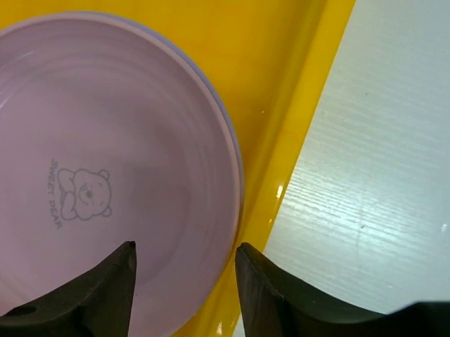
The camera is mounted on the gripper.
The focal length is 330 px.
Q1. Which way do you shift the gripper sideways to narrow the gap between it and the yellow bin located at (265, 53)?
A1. right

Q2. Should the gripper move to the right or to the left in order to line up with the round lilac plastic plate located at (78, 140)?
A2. left

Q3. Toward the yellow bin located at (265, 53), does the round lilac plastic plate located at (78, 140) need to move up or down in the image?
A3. up

